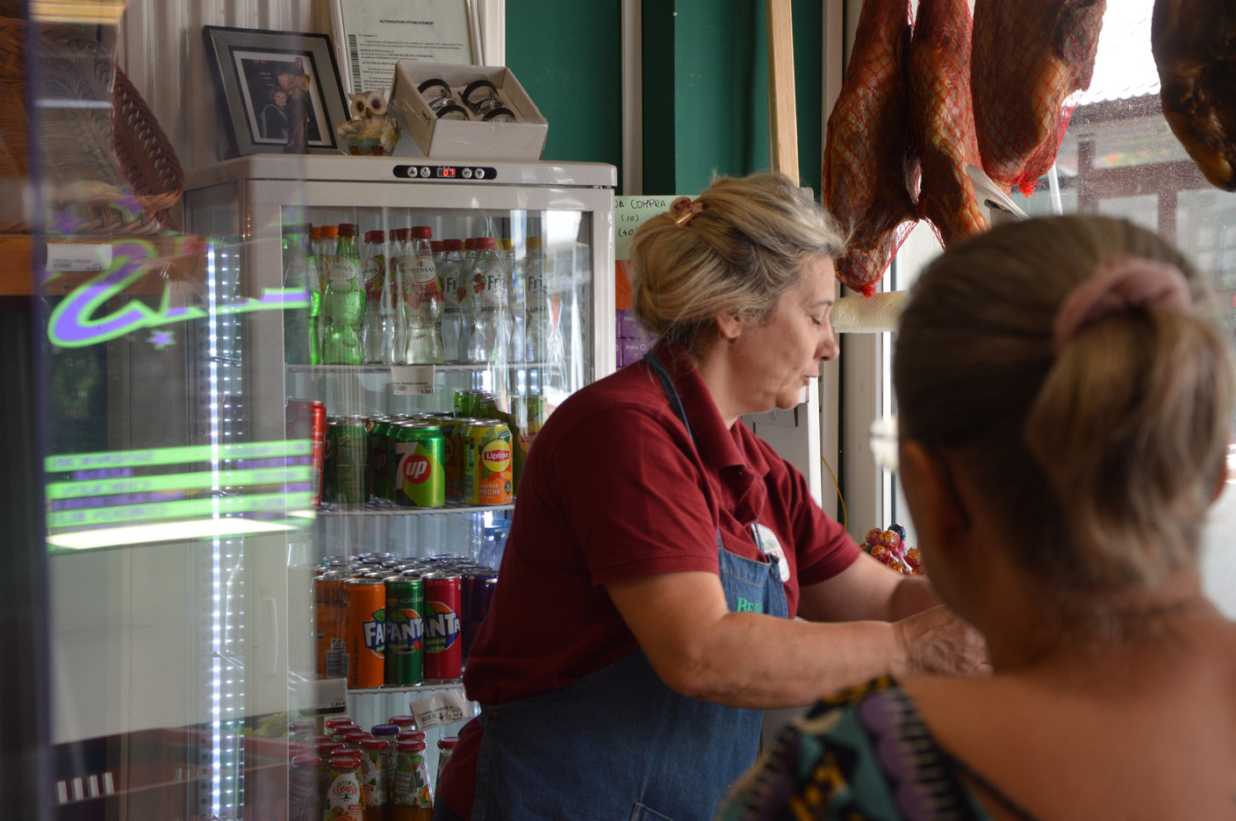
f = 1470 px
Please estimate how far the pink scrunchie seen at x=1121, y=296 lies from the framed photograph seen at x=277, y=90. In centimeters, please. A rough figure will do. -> about 138 cm
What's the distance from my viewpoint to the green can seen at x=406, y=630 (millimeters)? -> about 1901 mm
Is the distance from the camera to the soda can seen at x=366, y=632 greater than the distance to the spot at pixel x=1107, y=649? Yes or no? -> yes
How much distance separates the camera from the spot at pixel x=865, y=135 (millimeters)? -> about 1311 mm
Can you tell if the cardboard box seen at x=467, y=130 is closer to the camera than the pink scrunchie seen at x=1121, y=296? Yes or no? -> no
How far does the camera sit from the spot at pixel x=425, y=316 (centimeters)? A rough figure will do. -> about 200 cm
